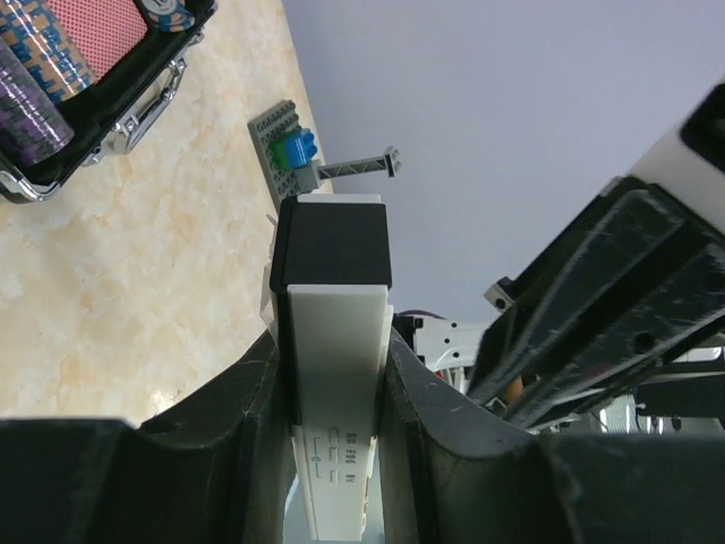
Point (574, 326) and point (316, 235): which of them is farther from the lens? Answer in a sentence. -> That would be point (574, 326).
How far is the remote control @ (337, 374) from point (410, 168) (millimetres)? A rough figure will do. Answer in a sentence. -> They're about 762 mm apart.
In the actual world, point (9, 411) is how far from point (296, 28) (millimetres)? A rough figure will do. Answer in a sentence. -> It's about 689 mm.
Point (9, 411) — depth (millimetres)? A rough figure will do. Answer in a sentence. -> It's about 269 mm away.
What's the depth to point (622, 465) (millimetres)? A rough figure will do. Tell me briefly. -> Around 34 mm.
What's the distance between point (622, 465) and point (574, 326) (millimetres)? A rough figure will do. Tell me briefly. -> Roughly 183 mm.
